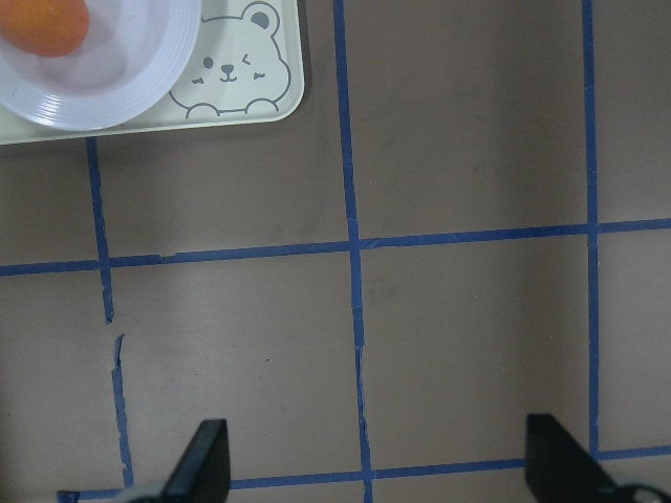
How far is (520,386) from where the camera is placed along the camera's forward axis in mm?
494

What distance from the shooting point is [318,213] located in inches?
18.55

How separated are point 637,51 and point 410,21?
22.0 cm

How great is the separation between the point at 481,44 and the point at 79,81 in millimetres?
378

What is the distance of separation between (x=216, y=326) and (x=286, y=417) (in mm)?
116

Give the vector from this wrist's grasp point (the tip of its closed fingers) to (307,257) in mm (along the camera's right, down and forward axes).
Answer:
(-41, -52, 315)

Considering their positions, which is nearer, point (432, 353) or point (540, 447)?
point (540, 447)

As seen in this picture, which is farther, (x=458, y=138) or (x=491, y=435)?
(x=491, y=435)

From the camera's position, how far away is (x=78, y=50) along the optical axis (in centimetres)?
45.0

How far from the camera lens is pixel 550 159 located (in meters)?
0.472

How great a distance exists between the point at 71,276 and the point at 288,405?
0.244 metres

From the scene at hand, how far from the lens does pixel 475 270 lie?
48.1 centimetres

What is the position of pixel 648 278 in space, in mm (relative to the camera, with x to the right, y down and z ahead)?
(311, 27, 486)

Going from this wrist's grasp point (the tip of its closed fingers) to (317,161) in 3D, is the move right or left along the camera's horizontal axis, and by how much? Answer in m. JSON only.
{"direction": "left", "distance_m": 0.031}

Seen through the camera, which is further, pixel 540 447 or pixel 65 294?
pixel 65 294

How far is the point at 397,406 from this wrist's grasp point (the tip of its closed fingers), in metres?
0.351

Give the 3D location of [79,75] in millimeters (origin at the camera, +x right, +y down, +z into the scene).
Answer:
(-240, -163, 451)

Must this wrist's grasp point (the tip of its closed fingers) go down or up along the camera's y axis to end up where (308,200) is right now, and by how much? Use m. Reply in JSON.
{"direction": "up", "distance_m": 0.107}

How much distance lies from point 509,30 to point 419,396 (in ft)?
1.198

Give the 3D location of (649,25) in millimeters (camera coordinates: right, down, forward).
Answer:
(297, -215, 460)

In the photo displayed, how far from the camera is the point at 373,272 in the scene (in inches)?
18.86

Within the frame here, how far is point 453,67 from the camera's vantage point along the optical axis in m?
0.461

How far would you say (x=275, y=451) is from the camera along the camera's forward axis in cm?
49.4

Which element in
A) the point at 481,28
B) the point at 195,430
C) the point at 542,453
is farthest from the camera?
the point at 195,430

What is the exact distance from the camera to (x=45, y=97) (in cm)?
45.1

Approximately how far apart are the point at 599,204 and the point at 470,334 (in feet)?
0.588

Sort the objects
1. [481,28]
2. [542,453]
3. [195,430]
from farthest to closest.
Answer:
[195,430], [481,28], [542,453]
